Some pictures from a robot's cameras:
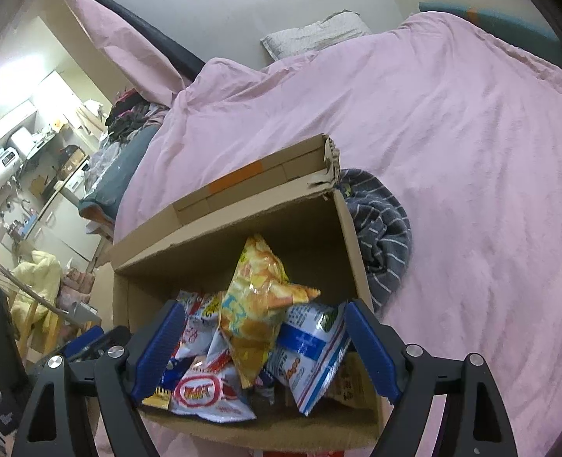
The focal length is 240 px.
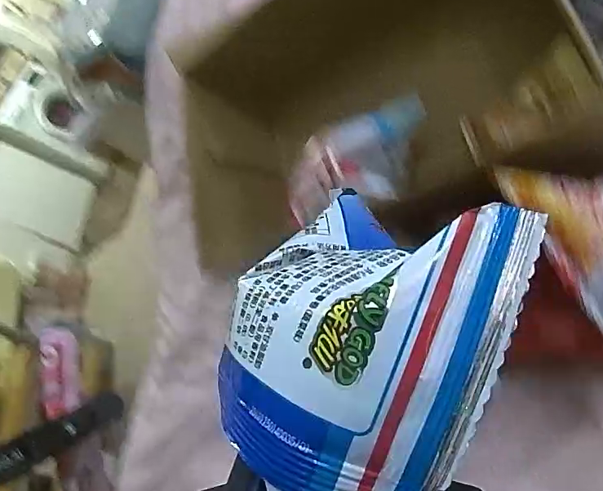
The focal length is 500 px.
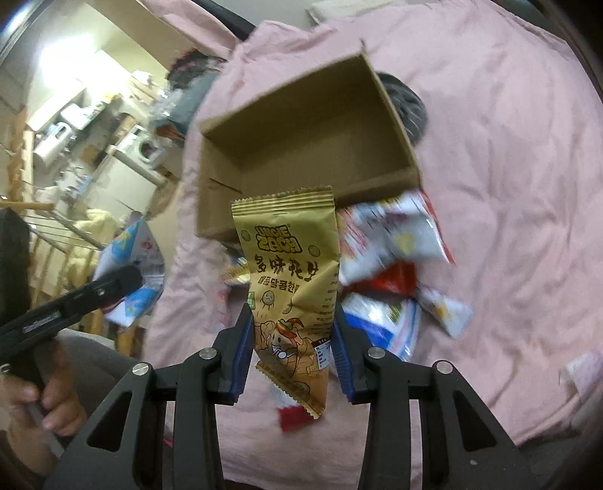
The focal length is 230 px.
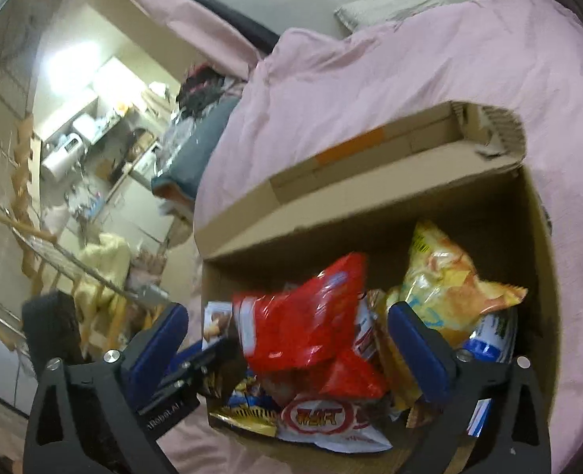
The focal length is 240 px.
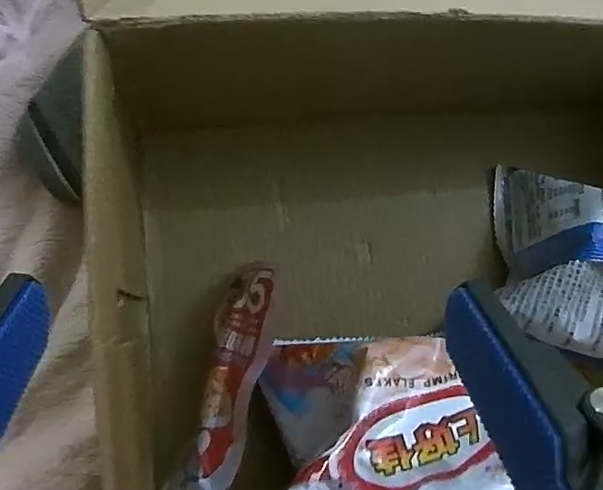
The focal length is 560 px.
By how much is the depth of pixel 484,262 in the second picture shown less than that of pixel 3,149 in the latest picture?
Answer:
8.1 in
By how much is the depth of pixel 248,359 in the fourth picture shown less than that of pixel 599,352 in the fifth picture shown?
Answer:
2.7 in
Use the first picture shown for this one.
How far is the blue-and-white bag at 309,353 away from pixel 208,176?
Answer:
approximately 18.5 in
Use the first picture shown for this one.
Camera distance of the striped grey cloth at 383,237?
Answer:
approximately 9.5 in
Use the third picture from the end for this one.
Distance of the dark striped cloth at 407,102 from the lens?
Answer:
approximately 10.6 in
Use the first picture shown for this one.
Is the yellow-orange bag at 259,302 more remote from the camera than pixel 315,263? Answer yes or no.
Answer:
no
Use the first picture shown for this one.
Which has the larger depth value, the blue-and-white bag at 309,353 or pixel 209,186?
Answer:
pixel 209,186
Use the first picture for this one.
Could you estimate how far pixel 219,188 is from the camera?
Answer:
approximately 14.8 in
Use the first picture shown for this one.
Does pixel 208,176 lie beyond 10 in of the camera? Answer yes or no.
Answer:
yes
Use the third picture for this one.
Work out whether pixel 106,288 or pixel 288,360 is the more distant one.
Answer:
pixel 106,288
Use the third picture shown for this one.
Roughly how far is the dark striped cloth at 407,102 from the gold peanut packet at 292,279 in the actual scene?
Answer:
approximately 13.5 in
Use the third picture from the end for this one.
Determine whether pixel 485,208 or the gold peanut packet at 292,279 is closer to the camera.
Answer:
the gold peanut packet at 292,279
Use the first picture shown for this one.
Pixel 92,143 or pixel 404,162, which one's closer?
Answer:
pixel 404,162
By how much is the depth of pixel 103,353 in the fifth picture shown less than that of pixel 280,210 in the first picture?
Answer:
1.4 in
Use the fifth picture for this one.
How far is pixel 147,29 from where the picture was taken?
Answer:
approximately 6.4 in
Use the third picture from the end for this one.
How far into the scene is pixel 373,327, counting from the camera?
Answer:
approximately 6.4 in
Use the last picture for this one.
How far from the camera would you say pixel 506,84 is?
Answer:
approximately 9.7 in
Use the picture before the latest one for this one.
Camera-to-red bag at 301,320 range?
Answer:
approximately 5.7 in
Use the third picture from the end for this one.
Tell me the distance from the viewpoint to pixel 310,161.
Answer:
approximately 13.3 in
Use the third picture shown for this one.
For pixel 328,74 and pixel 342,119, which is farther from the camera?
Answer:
pixel 342,119
